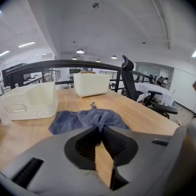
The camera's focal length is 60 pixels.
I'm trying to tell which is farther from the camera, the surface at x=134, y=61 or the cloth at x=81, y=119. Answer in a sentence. When the surface at x=134, y=61 and the cloth at x=81, y=119 are compared by camera distance, the farther is the surface at x=134, y=61.
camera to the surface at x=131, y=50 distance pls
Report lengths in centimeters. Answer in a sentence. The surface at x=131, y=50 appears at a camera distance of 309.0 cm.
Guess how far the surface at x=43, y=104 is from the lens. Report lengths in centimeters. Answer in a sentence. The estimated depth of the surface at x=43, y=104 from the camera is 14.1 cm.
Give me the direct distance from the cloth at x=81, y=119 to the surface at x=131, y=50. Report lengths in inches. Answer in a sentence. The surface at x=131, y=50 lies at a distance from the cloth at x=81, y=119 of about 205.0 in.
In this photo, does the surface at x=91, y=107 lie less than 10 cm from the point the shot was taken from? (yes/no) No.
